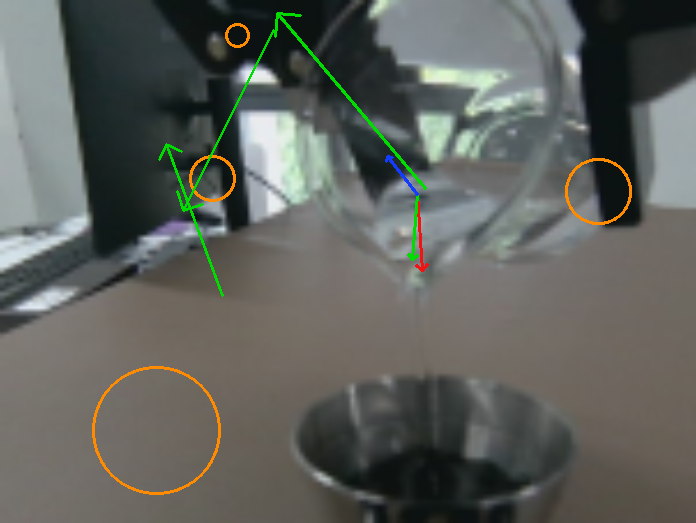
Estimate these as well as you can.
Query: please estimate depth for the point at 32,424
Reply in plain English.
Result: I'd estimate 21.5 inches.
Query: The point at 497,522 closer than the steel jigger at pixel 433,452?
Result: yes
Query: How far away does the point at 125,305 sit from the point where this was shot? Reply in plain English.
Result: I'd estimate 31.2 inches.
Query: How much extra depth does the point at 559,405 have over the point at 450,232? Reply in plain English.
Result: It's 15.9 inches deeper.
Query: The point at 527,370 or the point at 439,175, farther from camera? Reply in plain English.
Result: The more distant is the point at 527,370.
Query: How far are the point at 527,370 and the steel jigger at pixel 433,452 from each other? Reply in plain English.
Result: About 19.5 inches apart.
